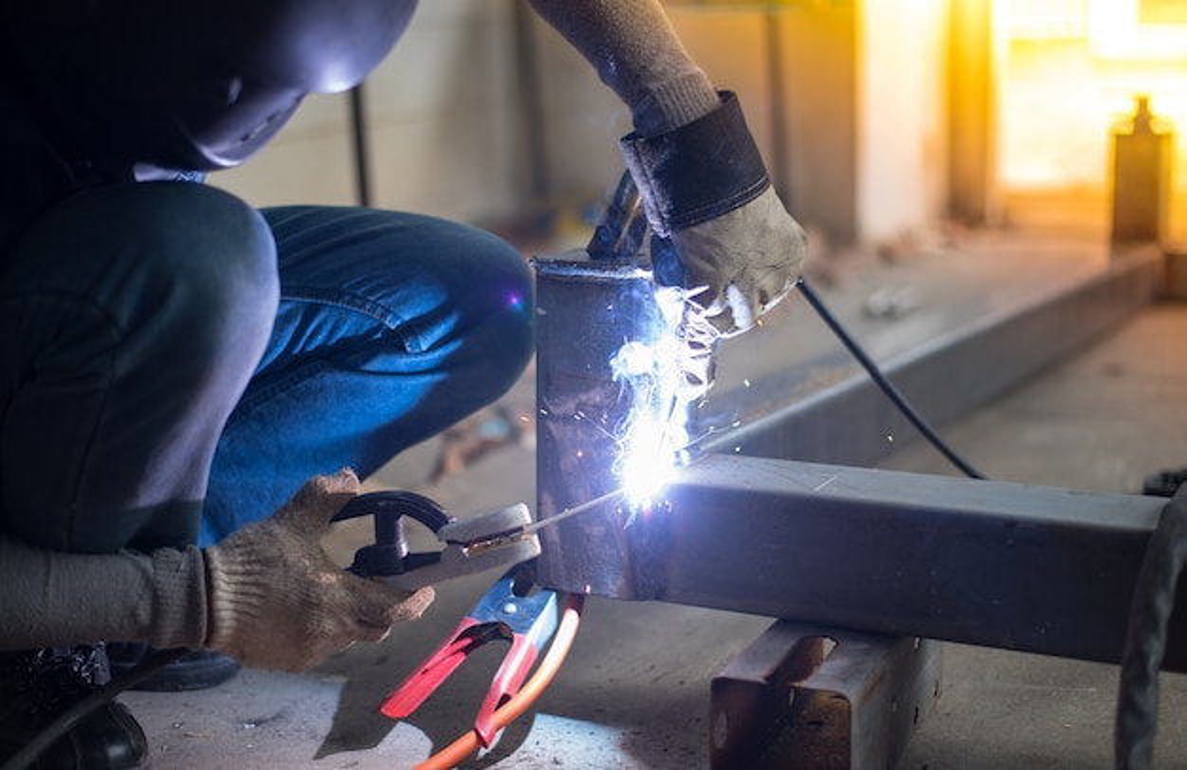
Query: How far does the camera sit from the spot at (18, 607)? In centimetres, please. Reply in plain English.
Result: The camera is 172 cm from the spot at (18, 607).
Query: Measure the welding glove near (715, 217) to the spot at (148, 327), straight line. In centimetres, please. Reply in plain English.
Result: Around 44 cm.
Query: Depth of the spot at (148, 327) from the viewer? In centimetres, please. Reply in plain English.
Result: About 170 cm from the camera.
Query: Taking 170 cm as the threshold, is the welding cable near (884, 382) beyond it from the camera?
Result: Yes
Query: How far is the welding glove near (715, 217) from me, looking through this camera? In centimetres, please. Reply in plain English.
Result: Roughly 185 cm from the viewpoint.
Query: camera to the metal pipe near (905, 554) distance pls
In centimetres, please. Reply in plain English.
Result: I'd estimate 183 cm.
